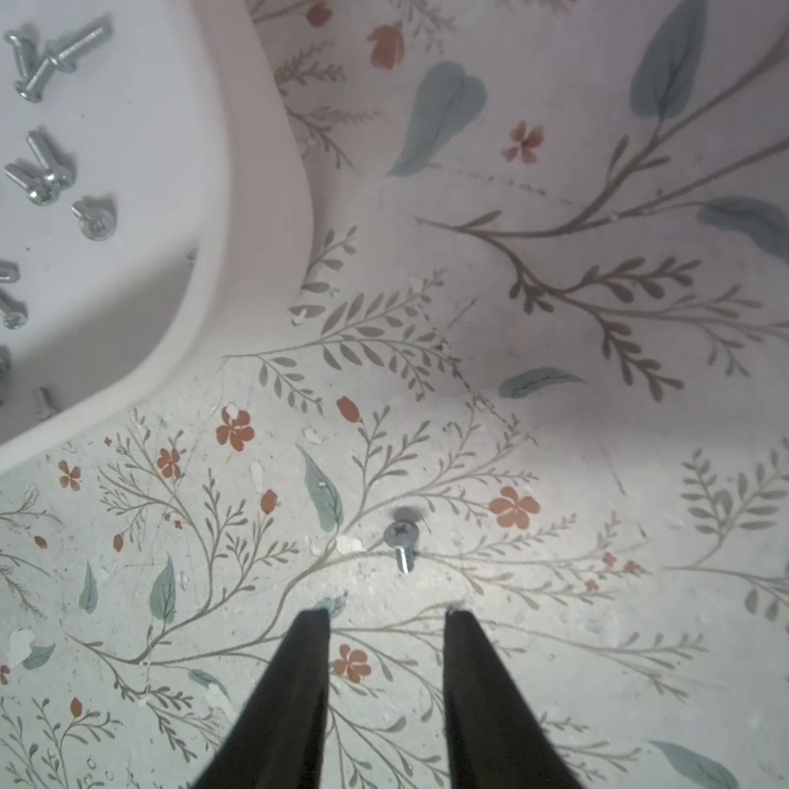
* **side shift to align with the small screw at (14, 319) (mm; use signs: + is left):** 159
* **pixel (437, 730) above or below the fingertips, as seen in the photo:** below
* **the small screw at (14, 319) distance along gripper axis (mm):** 116
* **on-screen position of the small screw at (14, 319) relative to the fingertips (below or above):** above
